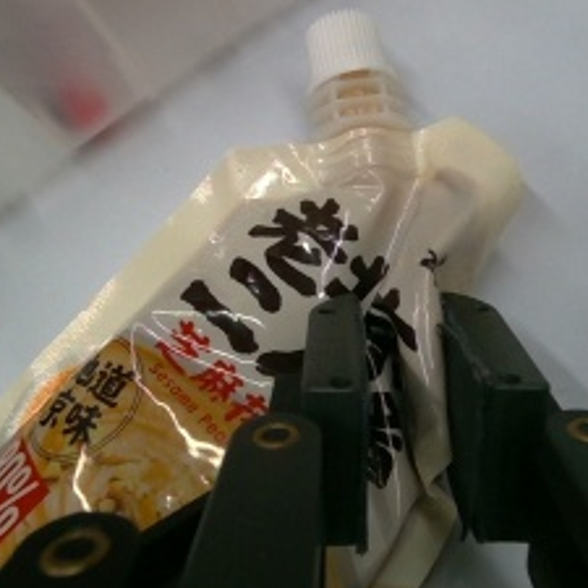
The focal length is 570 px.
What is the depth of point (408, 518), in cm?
9.6
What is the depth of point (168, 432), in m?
0.100
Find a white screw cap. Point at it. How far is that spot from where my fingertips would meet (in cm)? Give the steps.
Where the fingertips would meet: pixel (394, 336), depth: about 11.2 cm
White screw cap: pixel (343, 40), depth: about 12.2 cm
Forward = object depth - fingertip depth = 12.2 - 11.2 = 1.0 cm
Right of the fingertips: about -1.0 cm
Down from the fingertips: about -6.3 cm
Straight-line distance = sqrt(forward^2 + right^2 + down^2) = sqrt(1.0^2 + (-1.0)^2 + (-6.3)^2) = 6.5 cm
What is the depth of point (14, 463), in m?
0.106
